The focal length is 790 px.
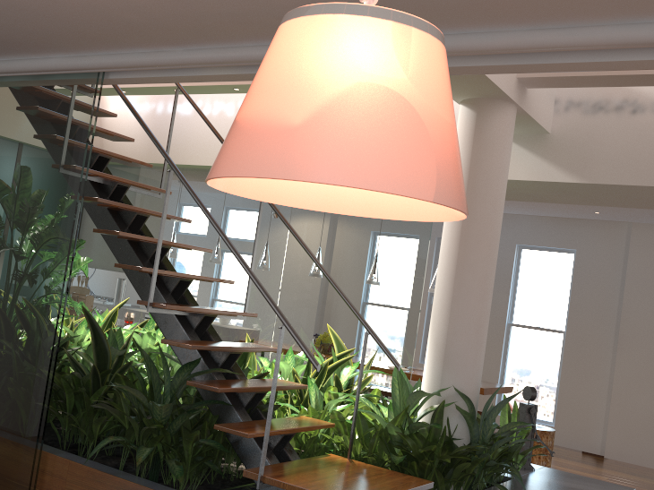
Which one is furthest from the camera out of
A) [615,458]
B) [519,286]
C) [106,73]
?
[519,286]

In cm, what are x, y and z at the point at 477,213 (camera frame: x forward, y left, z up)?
(445, -84, 17)

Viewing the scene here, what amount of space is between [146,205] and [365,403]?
11.4 feet

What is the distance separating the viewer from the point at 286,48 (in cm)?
100

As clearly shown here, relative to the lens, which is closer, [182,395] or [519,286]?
[182,395]

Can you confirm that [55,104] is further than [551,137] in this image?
No

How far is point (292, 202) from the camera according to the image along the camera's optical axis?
1247mm

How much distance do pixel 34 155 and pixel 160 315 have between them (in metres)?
1.07

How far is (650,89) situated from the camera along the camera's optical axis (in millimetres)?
4847

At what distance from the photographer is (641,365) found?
9.00 metres

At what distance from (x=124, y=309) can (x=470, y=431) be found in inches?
146

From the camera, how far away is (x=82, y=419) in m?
4.02

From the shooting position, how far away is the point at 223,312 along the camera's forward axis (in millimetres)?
4238

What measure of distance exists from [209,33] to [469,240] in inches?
75.9

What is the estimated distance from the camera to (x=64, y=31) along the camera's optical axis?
11.6 ft

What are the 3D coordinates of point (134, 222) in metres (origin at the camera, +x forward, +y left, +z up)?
(4.62, 1.13, 0.13)

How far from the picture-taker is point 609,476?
7.91 meters

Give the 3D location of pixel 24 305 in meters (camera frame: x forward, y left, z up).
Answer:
(4.01, 1.54, -0.31)

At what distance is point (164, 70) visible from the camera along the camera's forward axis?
12.5ft

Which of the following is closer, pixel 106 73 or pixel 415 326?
pixel 106 73

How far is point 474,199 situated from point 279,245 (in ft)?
7.14

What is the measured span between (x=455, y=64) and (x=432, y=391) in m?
2.06

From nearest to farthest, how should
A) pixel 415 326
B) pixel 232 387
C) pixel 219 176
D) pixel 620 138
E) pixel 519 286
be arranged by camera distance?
pixel 219 176, pixel 232 387, pixel 620 138, pixel 415 326, pixel 519 286
